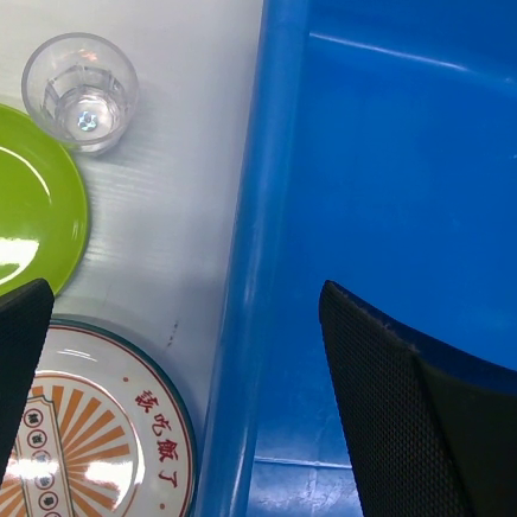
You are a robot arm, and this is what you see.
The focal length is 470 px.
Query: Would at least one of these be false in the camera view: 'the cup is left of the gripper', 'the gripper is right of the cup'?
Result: No.
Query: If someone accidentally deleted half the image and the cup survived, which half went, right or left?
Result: Right.
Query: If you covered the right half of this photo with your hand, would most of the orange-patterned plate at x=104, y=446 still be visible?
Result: Yes.
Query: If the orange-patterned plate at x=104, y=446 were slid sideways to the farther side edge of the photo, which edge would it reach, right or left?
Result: Right.
